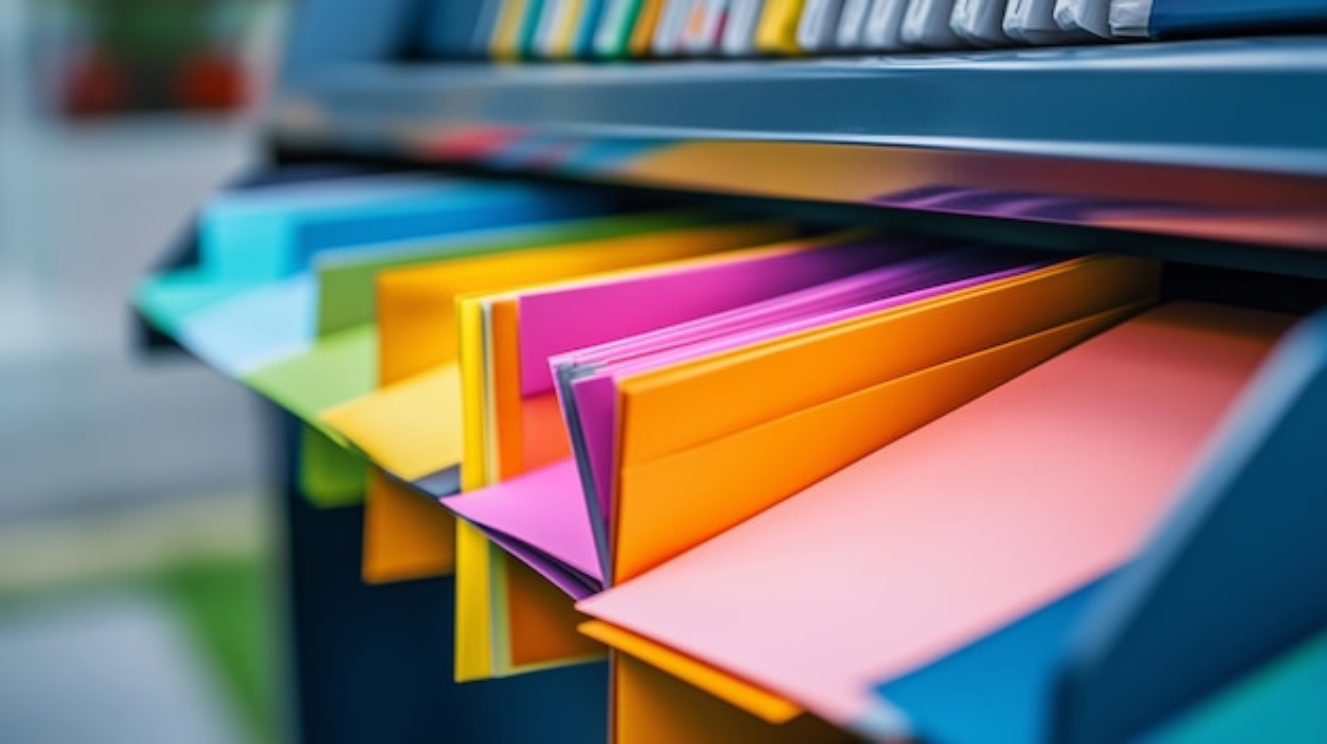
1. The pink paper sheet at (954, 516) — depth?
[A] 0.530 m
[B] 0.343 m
A
